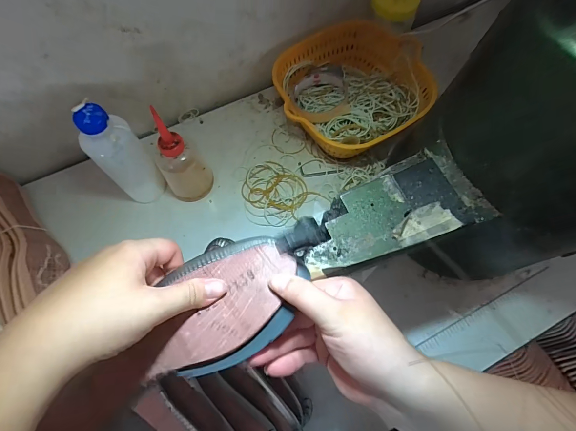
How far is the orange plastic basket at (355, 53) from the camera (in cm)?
51.1
